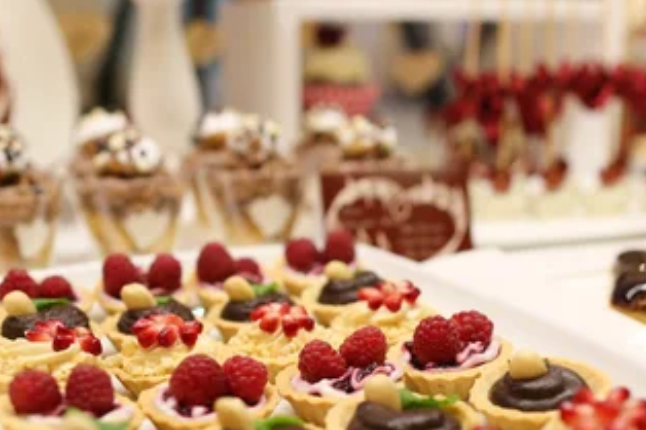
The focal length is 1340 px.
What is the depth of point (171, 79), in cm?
69.8
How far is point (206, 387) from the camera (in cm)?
40.8
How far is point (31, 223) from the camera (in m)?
0.58
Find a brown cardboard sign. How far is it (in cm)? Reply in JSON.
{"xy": [402, 210], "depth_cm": 59.5}
